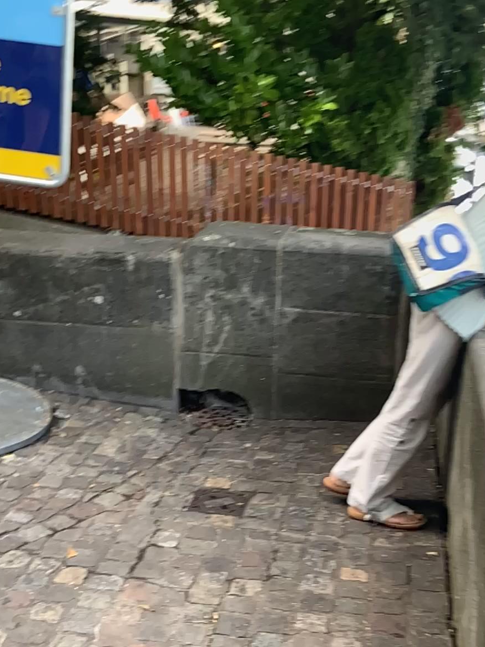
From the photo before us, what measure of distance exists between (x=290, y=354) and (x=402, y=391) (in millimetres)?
1186

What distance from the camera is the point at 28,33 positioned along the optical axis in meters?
3.34

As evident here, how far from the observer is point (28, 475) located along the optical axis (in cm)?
336

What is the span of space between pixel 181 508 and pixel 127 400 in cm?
115

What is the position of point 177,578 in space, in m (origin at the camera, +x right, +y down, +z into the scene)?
(-0.20, 0.78, 2.67)

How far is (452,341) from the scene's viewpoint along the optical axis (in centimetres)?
267

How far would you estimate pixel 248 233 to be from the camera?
402cm

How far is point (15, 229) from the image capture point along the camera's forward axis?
4230 mm

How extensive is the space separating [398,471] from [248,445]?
0.84 metres

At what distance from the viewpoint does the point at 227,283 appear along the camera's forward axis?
158 inches

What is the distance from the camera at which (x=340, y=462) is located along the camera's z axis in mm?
3220

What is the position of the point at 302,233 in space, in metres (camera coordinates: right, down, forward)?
(0.27, -0.40, 3.99)

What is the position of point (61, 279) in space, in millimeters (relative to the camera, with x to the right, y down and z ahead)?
(-830, -201, 4100)

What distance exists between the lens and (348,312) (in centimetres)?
394

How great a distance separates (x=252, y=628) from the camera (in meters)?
2.42
